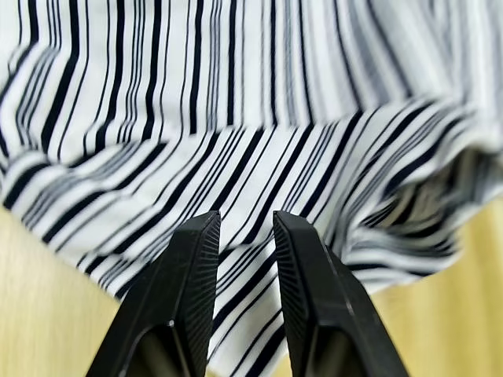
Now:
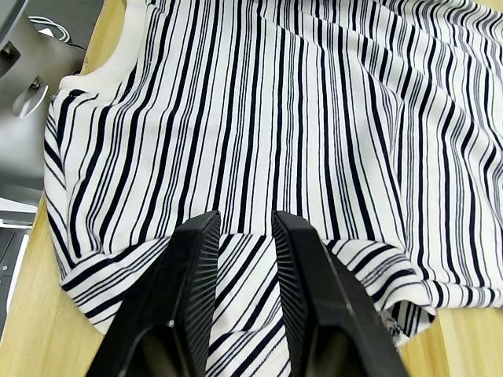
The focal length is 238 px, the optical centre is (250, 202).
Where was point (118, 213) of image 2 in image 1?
[66, 115]
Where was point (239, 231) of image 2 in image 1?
[228, 130]
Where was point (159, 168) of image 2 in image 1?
[116, 60]
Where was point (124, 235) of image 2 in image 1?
[76, 141]
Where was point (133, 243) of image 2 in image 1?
[88, 149]
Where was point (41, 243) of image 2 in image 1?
out of view
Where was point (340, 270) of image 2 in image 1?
on the gripper
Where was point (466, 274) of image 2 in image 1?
out of view
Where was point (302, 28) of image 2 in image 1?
out of view
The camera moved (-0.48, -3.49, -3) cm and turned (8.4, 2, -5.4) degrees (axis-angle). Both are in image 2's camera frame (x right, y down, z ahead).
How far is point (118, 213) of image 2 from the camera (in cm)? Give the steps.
In image 1: (66, 115)
Lens distortion: small
With the camera's turn undone = (66, 115) rotated by (-8.4, -2, 5.4) degrees = (69, 134)
Parallax in y = 134 - 213 = -79 px
Pixels from centre = 134 - 202 = -68 px
Depth = (focal length · move down - pixels from centre · move ahead) / parallax = (238 · (-3.49) - (-68) · (-3)) / (-79) = (-830.62 - 204) / (-79) = -1034.62 / (-79) = 13.1 cm
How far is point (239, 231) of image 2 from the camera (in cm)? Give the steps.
In image 1: (228, 130)
Lens distortion: small
With the camera's turn undone = (228, 130) rotated by (-8.4, -2, 5.4) degrees = (226, 164)
Parallax in y = 164 - 231 = -67 px
Pixels from centre = 164 - 202 = -38 px
Depth = (focal length · move down - pixels from centre · move ahead) / parallax = (238 · (-3.49) - (-38) · (-3)) / (-67) = (-830.62 - 114) / (-67) = -944.62 / (-67) = 14.1 cm
